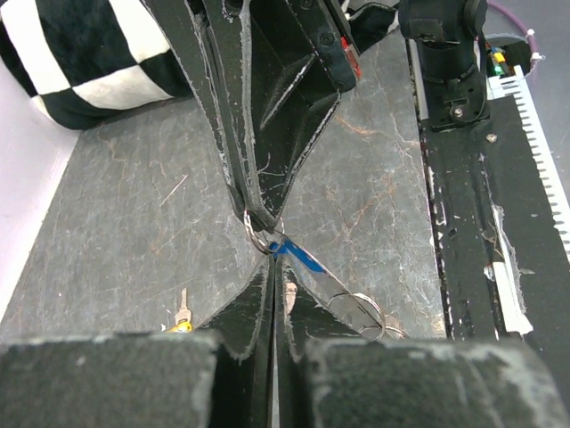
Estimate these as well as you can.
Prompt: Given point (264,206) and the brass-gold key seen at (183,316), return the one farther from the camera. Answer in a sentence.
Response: Of point (264,206) and the brass-gold key seen at (183,316), the more distant from the viewpoint is the brass-gold key seen at (183,316).

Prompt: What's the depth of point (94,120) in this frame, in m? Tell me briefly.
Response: Point (94,120) sits 0.812 metres from the camera.

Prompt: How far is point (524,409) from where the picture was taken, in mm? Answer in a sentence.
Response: The estimated depth of point (524,409) from the camera is 30 millimetres.

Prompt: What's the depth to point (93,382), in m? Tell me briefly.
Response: The range from the camera to point (93,382) is 0.031 metres.

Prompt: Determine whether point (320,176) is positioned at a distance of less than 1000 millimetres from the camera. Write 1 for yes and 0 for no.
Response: 1

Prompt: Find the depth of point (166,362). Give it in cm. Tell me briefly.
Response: The depth of point (166,362) is 3.2 centimetres.

